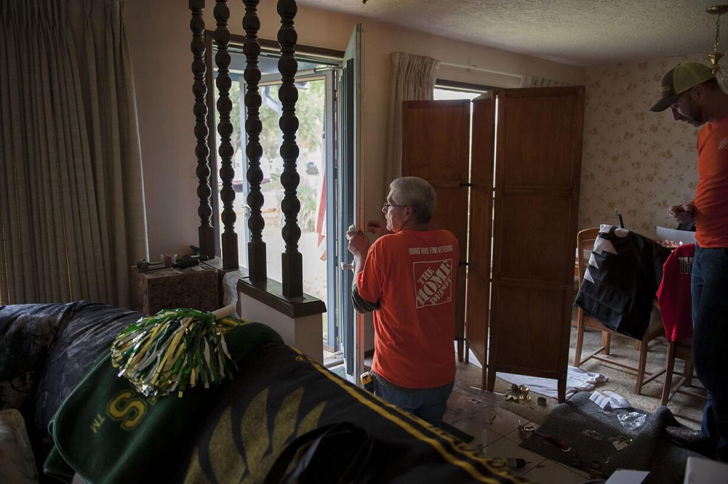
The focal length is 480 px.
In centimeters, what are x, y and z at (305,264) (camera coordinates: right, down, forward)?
(-55, 22, 451)

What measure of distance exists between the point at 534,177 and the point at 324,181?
173 cm

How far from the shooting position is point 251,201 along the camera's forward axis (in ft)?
6.15

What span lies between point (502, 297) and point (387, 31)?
223 cm

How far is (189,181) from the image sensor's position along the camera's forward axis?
2838 mm

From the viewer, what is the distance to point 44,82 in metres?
2.20

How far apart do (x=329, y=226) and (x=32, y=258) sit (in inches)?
79.8

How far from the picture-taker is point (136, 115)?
247cm

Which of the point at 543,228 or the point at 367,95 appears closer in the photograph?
the point at 543,228

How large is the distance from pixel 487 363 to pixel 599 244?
105 cm

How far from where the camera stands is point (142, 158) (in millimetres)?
2662

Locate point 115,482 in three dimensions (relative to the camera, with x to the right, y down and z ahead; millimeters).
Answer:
(-529, 512, 1012)

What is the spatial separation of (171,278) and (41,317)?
0.58 metres

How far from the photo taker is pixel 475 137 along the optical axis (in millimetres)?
3258

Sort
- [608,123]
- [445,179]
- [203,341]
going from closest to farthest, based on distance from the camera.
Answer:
[203,341], [445,179], [608,123]

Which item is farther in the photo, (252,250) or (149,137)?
(149,137)

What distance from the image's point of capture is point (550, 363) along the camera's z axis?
300 centimetres

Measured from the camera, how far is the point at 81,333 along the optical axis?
1.57m

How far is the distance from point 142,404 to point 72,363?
53 centimetres

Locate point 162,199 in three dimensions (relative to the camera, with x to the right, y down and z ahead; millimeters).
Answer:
(-1168, -246, 2756)

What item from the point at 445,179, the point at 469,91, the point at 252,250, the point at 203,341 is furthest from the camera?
the point at 469,91

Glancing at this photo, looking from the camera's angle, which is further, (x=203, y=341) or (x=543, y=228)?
(x=543, y=228)

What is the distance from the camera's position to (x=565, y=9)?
3352 mm
